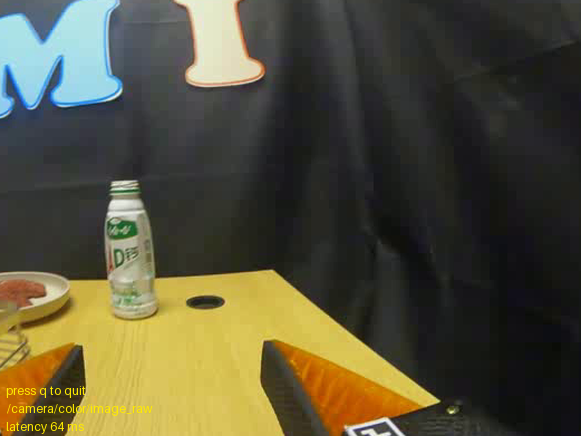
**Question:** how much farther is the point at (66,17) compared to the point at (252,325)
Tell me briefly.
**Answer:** Estimated 14 cm.

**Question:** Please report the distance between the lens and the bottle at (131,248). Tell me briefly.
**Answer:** It's roughly 40 cm from the lens.

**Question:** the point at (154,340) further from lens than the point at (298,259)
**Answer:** no

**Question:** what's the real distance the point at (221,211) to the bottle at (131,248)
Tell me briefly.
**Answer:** Best guess: 28 cm.

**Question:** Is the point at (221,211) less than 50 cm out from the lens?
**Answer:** no

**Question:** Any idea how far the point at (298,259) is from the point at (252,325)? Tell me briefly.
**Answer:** Looks like 34 cm.

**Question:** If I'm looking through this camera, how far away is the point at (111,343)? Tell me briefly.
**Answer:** Close to 32 cm.

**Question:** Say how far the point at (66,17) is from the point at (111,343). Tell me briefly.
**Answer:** That's roughly 73 cm.

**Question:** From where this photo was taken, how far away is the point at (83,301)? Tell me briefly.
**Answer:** Depth: 45 cm.

